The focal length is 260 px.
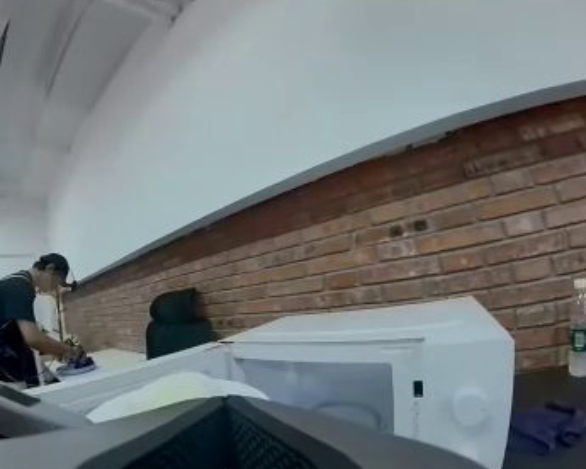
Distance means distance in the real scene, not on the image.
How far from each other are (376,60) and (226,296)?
1.036 meters

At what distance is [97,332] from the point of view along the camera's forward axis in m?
1.947

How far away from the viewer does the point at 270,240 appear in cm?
100.3

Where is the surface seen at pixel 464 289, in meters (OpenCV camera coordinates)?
(0.484, 0.138, 0.675)

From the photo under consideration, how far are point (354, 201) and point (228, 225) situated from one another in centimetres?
55.3

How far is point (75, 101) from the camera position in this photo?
1.836 meters

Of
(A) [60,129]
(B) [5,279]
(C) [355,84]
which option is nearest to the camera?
(C) [355,84]

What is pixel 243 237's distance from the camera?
3.514ft

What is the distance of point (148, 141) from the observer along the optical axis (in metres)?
1.305

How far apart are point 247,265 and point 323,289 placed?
0.348m

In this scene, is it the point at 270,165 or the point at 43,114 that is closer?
the point at 270,165

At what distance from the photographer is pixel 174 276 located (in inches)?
51.65

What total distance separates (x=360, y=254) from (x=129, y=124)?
164.2 cm

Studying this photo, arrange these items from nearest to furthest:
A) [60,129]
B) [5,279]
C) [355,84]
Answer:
[355,84], [5,279], [60,129]

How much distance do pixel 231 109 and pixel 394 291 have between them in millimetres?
883

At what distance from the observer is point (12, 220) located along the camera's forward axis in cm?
256.8

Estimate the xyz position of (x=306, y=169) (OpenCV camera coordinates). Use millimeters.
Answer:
(44, -200, 800)

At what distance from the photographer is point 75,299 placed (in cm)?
238.0

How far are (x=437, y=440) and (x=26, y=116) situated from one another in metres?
3.530

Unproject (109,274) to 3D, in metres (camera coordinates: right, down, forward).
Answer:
(-1.549, 0.309, 1.806)

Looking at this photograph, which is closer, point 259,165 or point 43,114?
point 259,165

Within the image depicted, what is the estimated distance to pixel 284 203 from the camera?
0.984m
